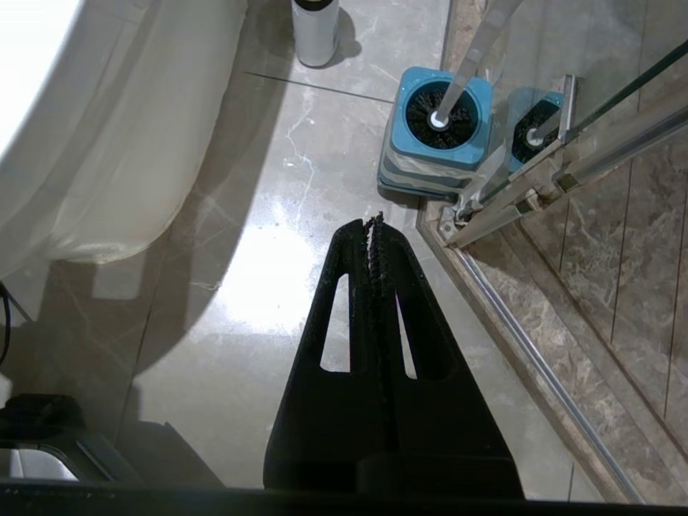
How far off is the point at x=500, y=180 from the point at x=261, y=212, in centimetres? 33.0 cm
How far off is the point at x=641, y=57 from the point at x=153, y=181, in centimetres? 48.7 cm
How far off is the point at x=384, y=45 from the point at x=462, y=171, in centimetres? 30.2 cm
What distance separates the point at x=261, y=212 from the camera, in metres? 0.651 m
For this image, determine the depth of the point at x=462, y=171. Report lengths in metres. 0.512 m
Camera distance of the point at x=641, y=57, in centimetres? 26.2 cm
